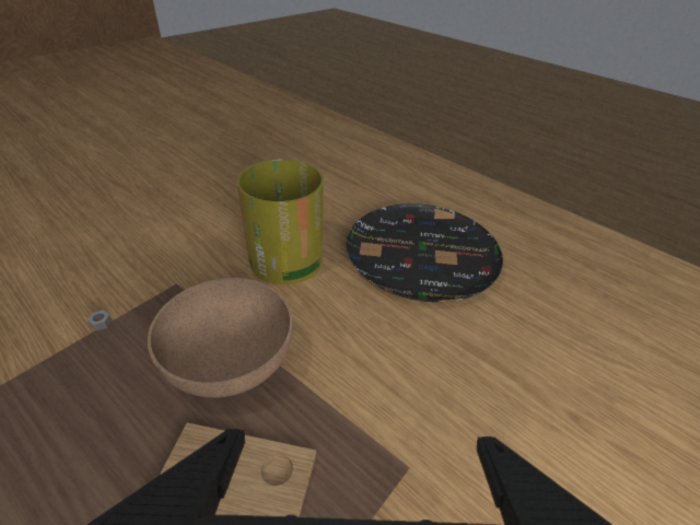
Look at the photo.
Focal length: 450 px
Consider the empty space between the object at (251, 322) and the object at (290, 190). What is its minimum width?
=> About 0.052 metres.
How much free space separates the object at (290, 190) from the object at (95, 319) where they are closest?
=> About 0.167 metres.
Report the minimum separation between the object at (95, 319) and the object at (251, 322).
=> About 0.085 metres.
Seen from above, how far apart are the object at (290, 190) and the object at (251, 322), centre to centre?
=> About 0.168 metres.
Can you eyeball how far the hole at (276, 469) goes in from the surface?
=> About 0.006 metres.
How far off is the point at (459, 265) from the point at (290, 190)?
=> About 0.243 metres.
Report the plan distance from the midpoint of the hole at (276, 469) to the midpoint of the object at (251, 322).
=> About 0.134 metres.
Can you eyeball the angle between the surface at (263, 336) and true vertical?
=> About 57 degrees.
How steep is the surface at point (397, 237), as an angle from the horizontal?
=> About 0 degrees.
